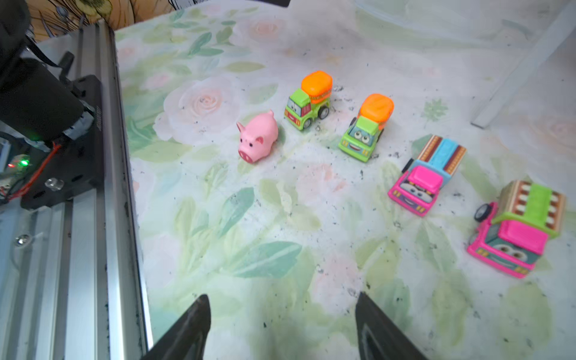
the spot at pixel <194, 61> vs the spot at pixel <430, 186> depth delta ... 15.9 centimetres
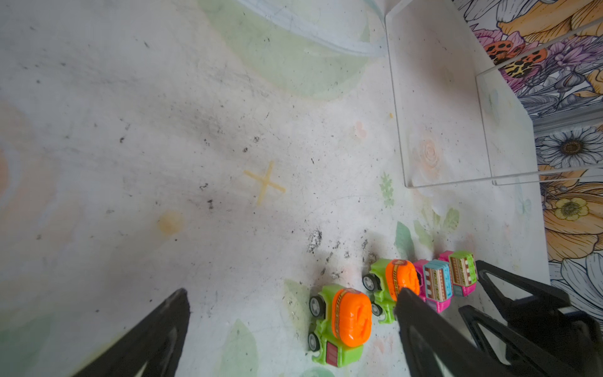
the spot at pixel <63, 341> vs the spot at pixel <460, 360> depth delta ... 2.9 centimetres
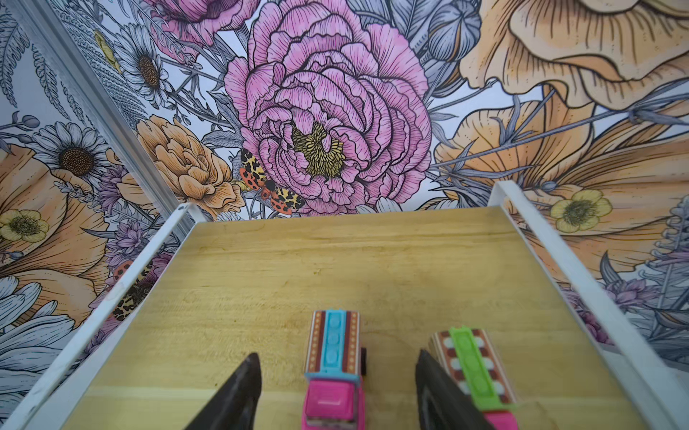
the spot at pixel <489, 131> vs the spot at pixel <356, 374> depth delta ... 19.4 centimetres
